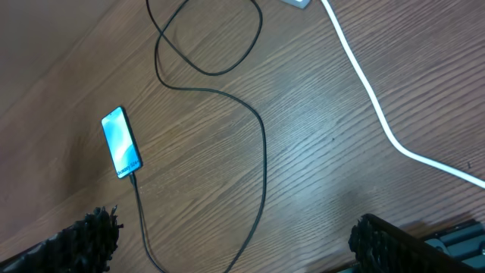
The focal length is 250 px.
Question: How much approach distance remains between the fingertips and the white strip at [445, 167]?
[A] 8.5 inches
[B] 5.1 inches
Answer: [A]

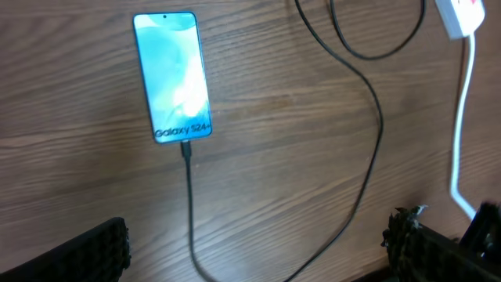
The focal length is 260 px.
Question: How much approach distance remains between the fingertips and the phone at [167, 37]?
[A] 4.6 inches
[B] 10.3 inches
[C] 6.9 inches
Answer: [B]

